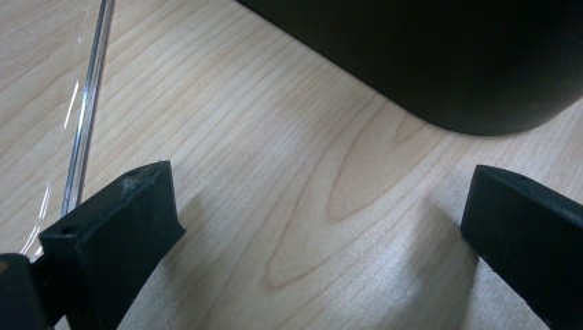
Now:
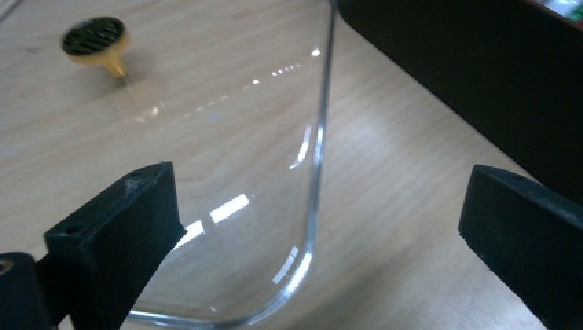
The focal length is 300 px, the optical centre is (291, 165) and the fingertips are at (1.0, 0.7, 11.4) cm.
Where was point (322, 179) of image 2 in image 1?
[93, 134]
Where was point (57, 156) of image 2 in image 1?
out of view
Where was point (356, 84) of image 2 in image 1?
[150, 8]
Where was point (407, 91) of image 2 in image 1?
[214, 6]
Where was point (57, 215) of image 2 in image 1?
out of view
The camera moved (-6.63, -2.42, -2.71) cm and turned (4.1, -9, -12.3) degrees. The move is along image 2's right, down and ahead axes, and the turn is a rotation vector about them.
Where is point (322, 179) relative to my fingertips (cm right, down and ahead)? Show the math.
In image 1: (93, 134)
Lens distortion: small
Corrected for the turn = (93, 134) rotated by (-4.1, 9, 12.3) degrees = (163, 124)
Shift in x = 163 - 322 = -159 px
Pixels from centre = 163 - 291 = -128 px
Depth = (focal length · move right - pixels from centre · move ahead) / shift = (300 · (-6.63) - (-128) · (-2.71)) / (-159) = (-1989 - 346.88) / (-159) = -2335.88 / (-159) = 14.7 cm
Right of the camera = (x - centre x) · depth / focal length = (322 - 291) · 14.7 / 300 = 1.5 cm
Down from the camera = (y - centre y) · depth / focal length = (179 - 165) · 14.7 / 300 = 0.7 cm
Offset = (right, down, depth) - fingertips = (1.5, 0.7, 14.7) - (1.0, 0.7, 11.4) = (0.5, 0.0, 3.3) cm
Between the fingers? no
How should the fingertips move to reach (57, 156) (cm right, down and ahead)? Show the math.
In image 1: out of view, so can't triangulate
Estimated depth ≈ 16.0 cm
Right of the camera ≈ -12.7 cm
Down from the camera ≈ -0.5 cm
Offset = (right, down, depth) - fingertips = (-12.7, -0.5, 16.0) - (1.0, 0.7, 11.4) = (-13.7, -1.2, 4.6) cm
Between the fingers? no
